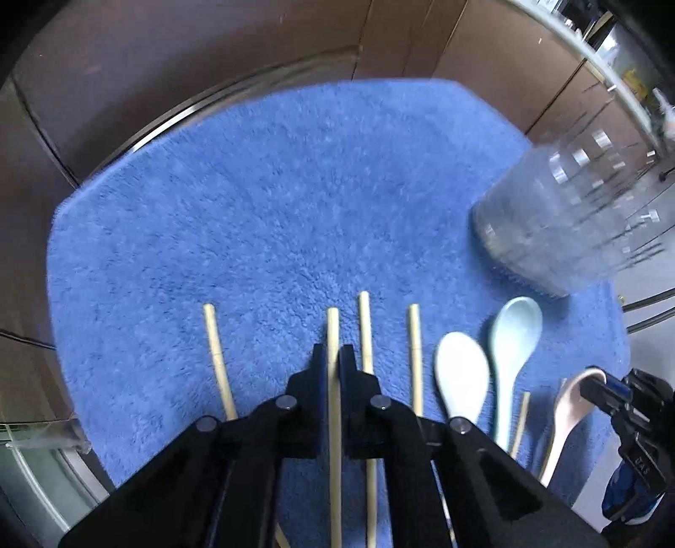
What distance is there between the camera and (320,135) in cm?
20.2

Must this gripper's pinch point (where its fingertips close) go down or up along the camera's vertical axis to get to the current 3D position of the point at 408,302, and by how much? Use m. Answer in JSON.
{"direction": "up", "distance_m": 0.022}

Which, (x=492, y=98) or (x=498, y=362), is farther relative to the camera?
(x=492, y=98)

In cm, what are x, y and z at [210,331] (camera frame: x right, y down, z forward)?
(-7.2, 2.8, 13.6)

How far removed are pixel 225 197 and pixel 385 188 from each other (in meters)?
0.122

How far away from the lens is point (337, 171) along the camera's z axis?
0.191m

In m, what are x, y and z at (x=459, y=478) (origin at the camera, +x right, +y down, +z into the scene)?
(0.033, 0.052, 0.048)

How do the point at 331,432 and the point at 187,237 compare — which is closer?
the point at 331,432

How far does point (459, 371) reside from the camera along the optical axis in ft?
0.484

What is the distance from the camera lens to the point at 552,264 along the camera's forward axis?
0.139 meters

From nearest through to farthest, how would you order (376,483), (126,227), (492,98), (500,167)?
(376,483) → (126,227) → (500,167) → (492,98)

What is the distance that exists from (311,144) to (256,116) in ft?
0.216

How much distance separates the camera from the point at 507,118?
68.1 centimetres

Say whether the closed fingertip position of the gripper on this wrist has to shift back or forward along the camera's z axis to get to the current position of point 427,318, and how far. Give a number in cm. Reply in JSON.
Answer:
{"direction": "forward", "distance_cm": 3.4}

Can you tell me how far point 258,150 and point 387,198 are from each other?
0.111 metres

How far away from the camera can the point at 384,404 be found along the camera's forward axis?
0.082 m

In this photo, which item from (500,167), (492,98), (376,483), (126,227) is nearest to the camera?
(376,483)

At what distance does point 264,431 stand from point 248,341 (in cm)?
8.2

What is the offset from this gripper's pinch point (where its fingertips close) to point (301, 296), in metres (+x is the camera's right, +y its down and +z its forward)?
(-0.020, -0.027, 0.024)

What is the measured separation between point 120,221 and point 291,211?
0.138 meters

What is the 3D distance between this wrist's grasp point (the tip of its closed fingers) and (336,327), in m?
0.019

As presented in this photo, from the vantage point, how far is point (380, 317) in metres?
0.160

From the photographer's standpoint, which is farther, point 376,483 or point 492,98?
point 492,98

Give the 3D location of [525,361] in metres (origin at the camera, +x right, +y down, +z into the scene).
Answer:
(0.143, 0.058, 0.149)

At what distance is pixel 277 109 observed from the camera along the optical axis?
0.206 m

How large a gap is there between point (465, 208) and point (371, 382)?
182 mm

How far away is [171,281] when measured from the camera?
141mm
